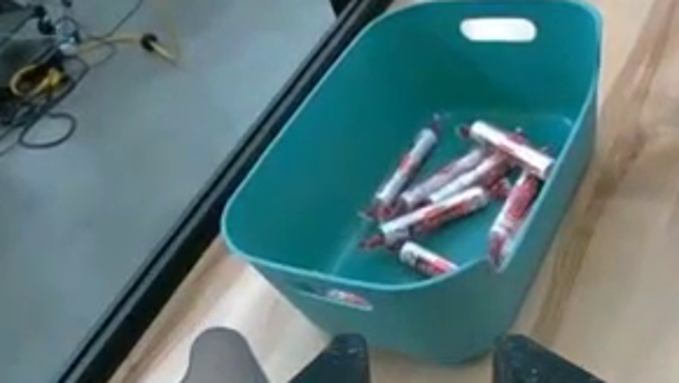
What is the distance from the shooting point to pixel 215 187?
0.513 m

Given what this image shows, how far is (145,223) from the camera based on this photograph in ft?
6.937

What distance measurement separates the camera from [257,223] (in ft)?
1.290

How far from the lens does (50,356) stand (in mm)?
1837

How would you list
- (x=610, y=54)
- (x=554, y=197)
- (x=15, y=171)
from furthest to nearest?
1. (x=15, y=171)
2. (x=610, y=54)
3. (x=554, y=197)

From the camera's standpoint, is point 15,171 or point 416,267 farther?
point 15,171

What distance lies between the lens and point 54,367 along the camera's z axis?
180.2 centimetres

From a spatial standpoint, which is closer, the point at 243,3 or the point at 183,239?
the point at 183,239

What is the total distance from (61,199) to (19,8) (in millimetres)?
1574

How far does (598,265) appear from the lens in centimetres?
37.0

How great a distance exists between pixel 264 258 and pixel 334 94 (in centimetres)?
10.9

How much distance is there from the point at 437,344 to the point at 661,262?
11.7 centimetres

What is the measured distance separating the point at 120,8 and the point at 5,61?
53.3cm

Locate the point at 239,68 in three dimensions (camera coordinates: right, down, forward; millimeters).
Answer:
(-334, -406, 2566)

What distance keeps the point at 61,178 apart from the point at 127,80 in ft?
1.697

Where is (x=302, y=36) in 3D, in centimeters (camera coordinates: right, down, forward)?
(-12.3, -51.6, 256.7)

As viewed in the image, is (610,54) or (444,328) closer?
(444,328)

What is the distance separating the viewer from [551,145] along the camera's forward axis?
43.4 cm

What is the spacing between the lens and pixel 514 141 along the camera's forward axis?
1.371 ft

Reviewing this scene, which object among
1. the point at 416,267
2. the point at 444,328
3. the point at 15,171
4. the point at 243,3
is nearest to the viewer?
the point at 444,328

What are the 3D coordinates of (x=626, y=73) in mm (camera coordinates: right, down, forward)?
(177, -73, 465)

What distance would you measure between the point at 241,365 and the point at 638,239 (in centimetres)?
20.5

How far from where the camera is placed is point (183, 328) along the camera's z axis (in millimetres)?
452
